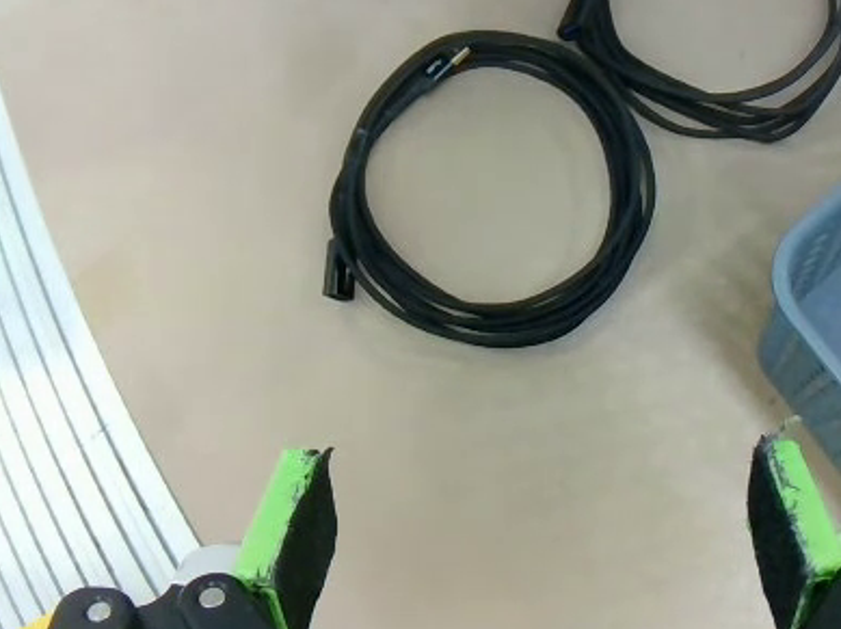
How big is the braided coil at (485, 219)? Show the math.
True size ≈ 16.4 cm
Opposite edges: (442, 335), (552, 42)
Size in the image = √((552 - 442)² + (335 - 42)²) = 313 px
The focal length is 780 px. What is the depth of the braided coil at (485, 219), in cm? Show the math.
Depth = focal length × true size / size in the image = 780 × 16.4 / 313 = 40.9 cm
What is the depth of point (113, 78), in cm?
47.1
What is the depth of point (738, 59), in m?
0.409
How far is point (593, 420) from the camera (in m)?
0.363
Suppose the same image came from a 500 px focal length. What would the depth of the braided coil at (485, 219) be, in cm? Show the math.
Depth = focal length × true size / size in the image = 500 × 16.4 / 313 = 26.2 cm
